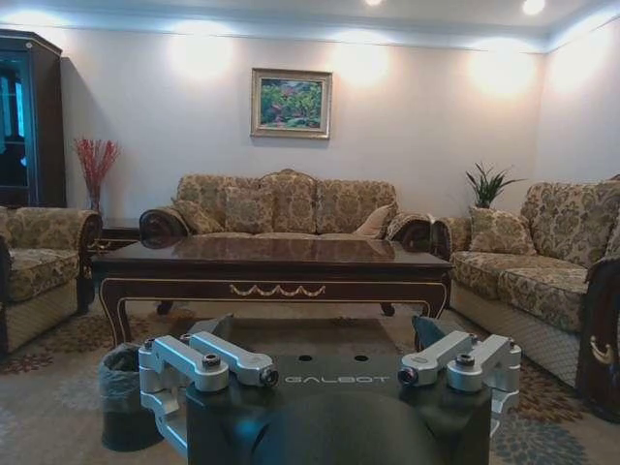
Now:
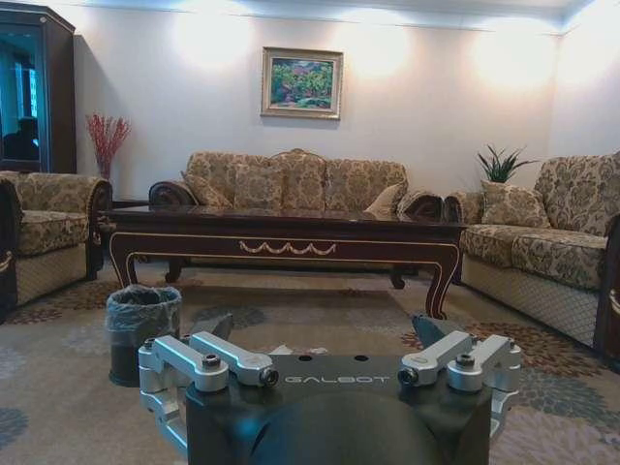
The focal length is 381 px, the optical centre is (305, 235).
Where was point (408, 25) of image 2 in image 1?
[396, 45]
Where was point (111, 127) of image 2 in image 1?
[100, 150]
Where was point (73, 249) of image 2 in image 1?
[63, 287]
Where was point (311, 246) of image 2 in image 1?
[301, 288]
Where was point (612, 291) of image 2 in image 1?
[592, 337]
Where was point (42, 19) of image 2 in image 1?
[28, 45]
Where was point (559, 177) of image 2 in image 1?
[544, 203]
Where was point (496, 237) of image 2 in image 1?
[483, 269]
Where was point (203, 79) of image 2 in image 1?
[192, 101]
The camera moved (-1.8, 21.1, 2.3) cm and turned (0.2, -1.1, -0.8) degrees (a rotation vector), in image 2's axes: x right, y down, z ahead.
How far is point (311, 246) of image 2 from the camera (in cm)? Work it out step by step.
In image 1: (301, 288)
Lens distortion: small
Without the rotation = (301, 288) rotated by (-0.2, 1.1, 0.8) degrees = (308, 289)
Disparity in y = 289 - 246 = 43 px
Pixels from centre = 289 - 235 = 54 px
Depth = (focal length * move down - pixels from centre * move ahead) / disparity = (381 * 21.1 - 54 * 2.3) / 43 = (8039.1 - 124.2) / 43 = 7914.9 / 43 = 184.1 cm
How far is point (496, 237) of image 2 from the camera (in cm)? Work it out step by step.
In image 1: (483, 269)
Lens distortion: small
Without the rotation = (483, 269) rotated by (-0.2, 1.1, 0.8) degrees = (492, 273)
Disparity in y = 273 - 237 = 36 px
Pixels from centre = 273 - 235 = 38 px
Depth = (focal length * move down - pixels from centre * move ahead) / disparity = (381 * 21.1 - 38 * 2.3) / 36 = (8039.1 - 87.4) / 36 = 7951.7 / 36 = 220.9 cm
